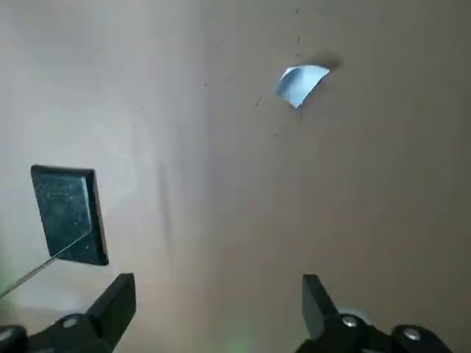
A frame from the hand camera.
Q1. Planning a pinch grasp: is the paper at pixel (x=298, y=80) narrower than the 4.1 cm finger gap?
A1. No

